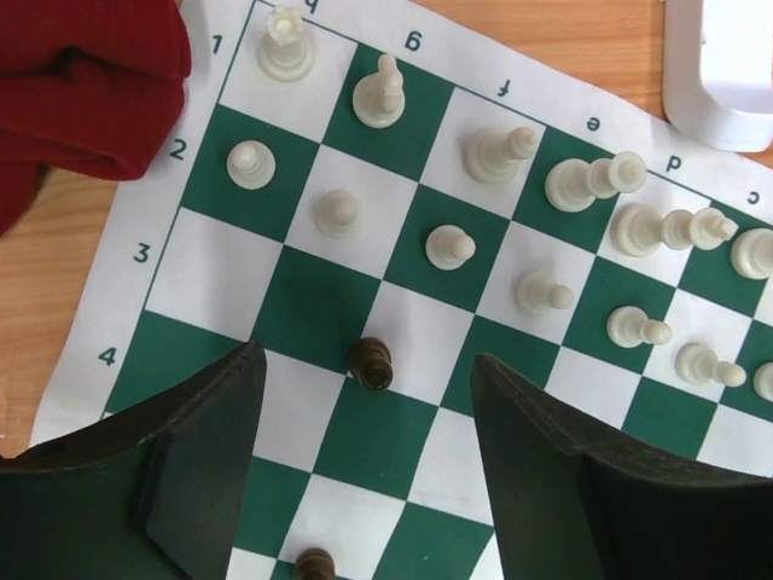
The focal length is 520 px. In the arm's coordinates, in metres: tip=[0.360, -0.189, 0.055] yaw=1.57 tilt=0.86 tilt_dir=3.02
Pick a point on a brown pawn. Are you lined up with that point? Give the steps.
Brown pawn: pixel (371, 369)
Spot straight below the gripper: (353, 345)
Offset right in the picture ≈ 0.005 m
Offset up in the picture ≈ -0.006 m
Picture right, in the arm's axes = (cos(yaw), sin(yaw)) = (cos(1.57), sin(1.57)) = (0.001, 1.000)
Picture up, in the arm's axes = (-sin(yaw), cos(yaw)) = (-1.000, 0.001)
Move = offset right × picture right + offset up × picture up = 0.005 × (0.001, 1.000) + (-0.006) × (-1.000, 0.001) = (0.006, 0.005) m
New position = tip + move = (0.360, -0.189) + (0.006, 0.005) = (0.366, -0.184) m
Distance to move = √(0.006² + 0.005²) = 0.008 m
Lined up (within 0.02 m)? 0.008 < 0.02, so yes
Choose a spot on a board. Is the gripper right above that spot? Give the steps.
Board: pixel (218, 274)
Spot straight below the gripper: (353, 345)
Offset right in the picture ≈ -0.047 m
Offset up in the picture ≈ 0.024 m
Picture right, in the arm's axes = (cos(yaw), sin(yaw)) = (cos(1.57), sin(1.57)) = (0.001, 1.000)
Picture up, in the arm's axes = (-sin(yaw), cos(yaw)) = (-1.000, 0.001)
Move = offset right × picture right + offset up × picture up = -0.047 × (0.001, 1.000) + 0.024 × (-1.000, 0.001) = (-0.024, -0.047) m
New position = tip + move = (0.360, -0.189) + (-0.024, -0.047) = (0.336, -0.236) m
Distance to move = √((-0.024)² + (-0.047)²) = 0.053 m
Lined up (within 0.02 m)? 0.053 ≥ 0.02, so no
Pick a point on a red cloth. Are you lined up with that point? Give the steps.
Red cloth: pixel (1, 87)
Spot straight below the gripper: (353, 345)
Offset right in the picture ≈ -0.091 m
Offset up in the picture ≈ 0.068 m
Picture right, in the arm's axes = (cos(yaw), sin(yaw)) = (cos(1.57), sin(1.57)) = (0.001, 1.000)
Picture up, in the arm's axes = (-sin(yaw), cos(yaw)) = (-1.000, 0.001)
Move = offset right × picture right + offset up × picture up = -0.091 × (0.001, 1.000) + 0.068 × (-1.000, 0.001) = (-0.068, -0.091) m
New position = tip + move = (0.360, -0.189) + (-0.068, -0.091) = (0.292, -0.280) m
Distance to move = √((-0.068)² + (-0.091)²) = 0.114 m
Lined up (within 0.02 m)? 0.114 ≥ 0.02, so no
